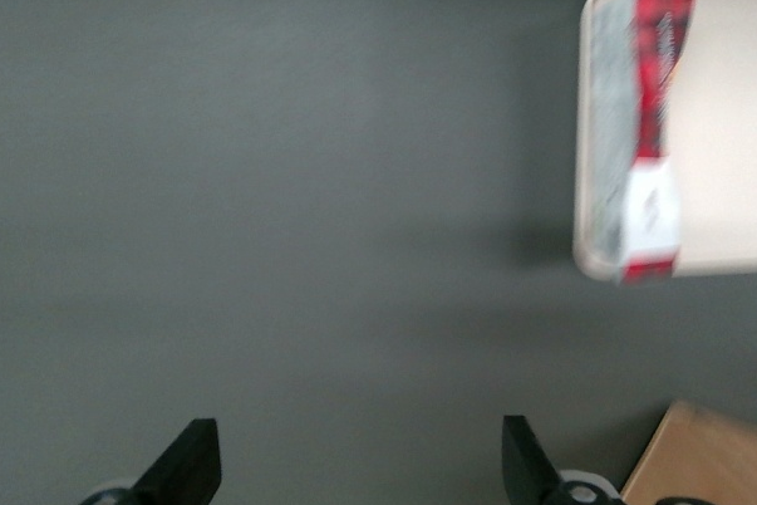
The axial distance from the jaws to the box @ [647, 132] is 8.0 inches.
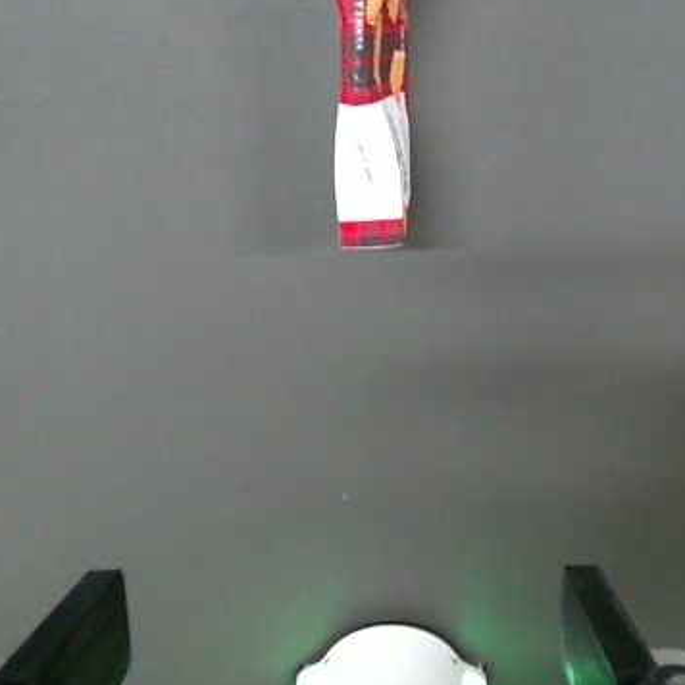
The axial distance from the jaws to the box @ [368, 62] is 12.5 inches.
